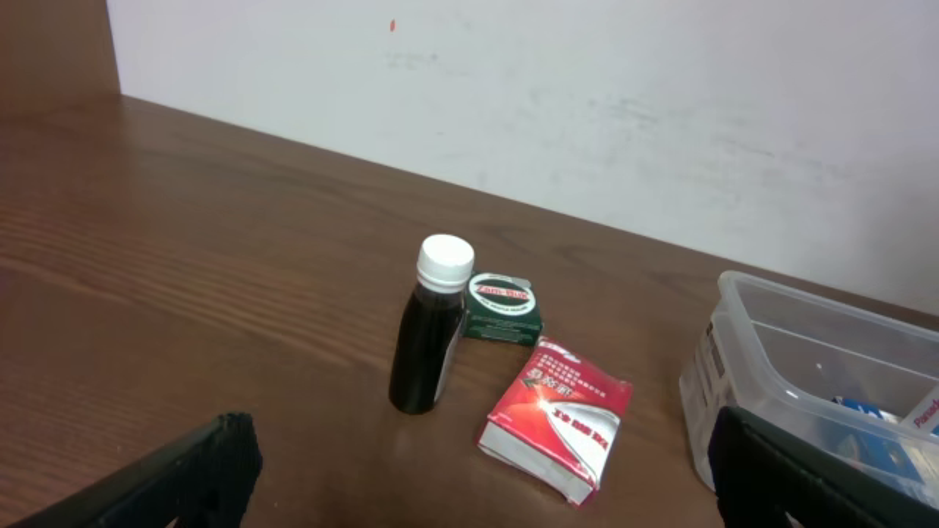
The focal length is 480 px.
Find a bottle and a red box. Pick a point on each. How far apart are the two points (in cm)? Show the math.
Bottle: pixel (432, 329), depth: about 26.6 cm
Red box: pixel (552, 424), depth: about 27.4 cm
Difference across the image: about 8.9 cm
Depth difference = 27.4 - 26.6 = 0.8 cm
Distance = sqrt(difference across the image^2 + depth difference^2) = sqrt(8.9^2 + 0.8^2) = 8.9 cm
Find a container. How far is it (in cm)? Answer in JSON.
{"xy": [797, 351], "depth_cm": 32.5}
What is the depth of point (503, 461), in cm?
28.2
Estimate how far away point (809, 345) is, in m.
0.32
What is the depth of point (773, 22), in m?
0.48
